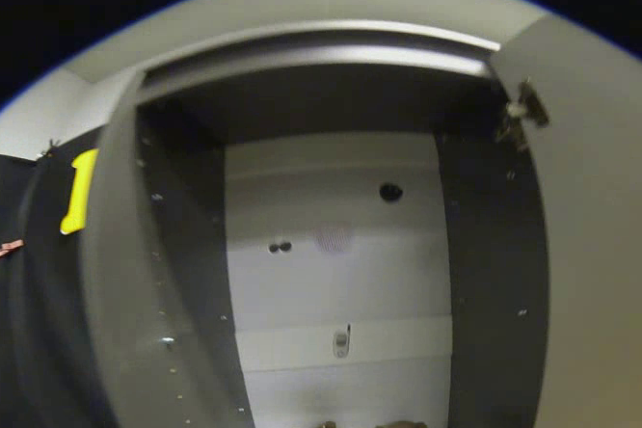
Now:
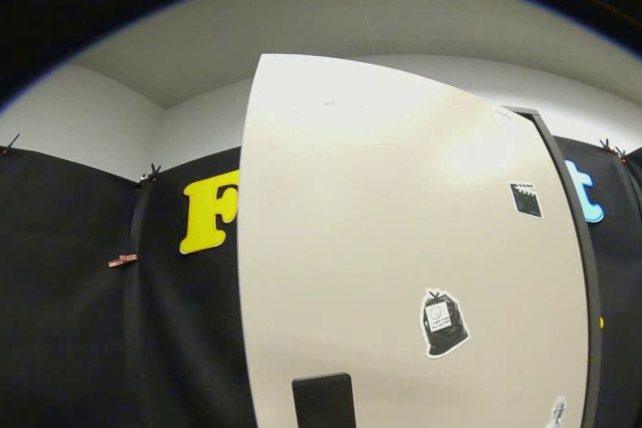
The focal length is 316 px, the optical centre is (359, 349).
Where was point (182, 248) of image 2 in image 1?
[63, 228]
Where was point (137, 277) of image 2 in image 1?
[21, 266]
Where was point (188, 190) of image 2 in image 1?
[77, 162]
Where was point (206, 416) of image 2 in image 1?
[102, 420]
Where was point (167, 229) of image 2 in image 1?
[53, 209]
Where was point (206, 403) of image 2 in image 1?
[99, 405]
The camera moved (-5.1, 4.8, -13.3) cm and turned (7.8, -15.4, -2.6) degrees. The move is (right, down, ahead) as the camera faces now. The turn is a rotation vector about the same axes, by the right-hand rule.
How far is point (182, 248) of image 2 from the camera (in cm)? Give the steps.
Match in image 1: (63, 228)
Lens distortion: too large to triangulate
Estimated depth ~ 91.2 cm
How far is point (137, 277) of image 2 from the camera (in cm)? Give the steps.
Match in image 1: (21, 266)
Lens distortion: too large to triangulate
Estimated depth ~ 90.8 cm
